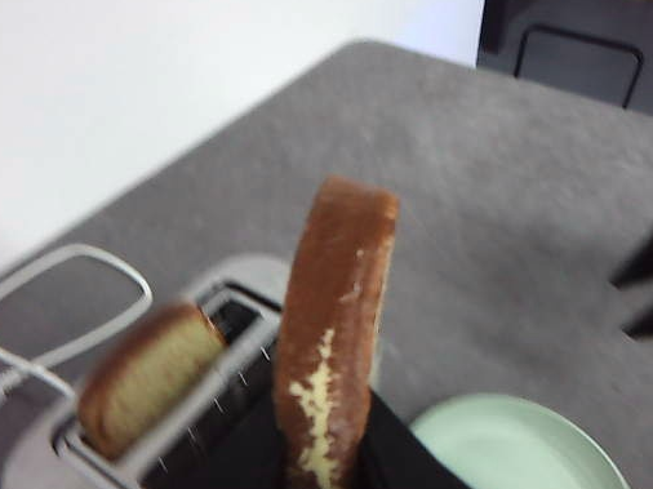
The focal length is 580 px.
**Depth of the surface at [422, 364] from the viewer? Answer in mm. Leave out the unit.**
617

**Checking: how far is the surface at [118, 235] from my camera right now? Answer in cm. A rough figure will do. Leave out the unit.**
77

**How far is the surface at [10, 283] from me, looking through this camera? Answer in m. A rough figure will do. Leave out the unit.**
0.71

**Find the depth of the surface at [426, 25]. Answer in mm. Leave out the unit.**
1452

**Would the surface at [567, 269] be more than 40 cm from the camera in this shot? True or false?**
True

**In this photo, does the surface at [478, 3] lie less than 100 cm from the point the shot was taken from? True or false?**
False

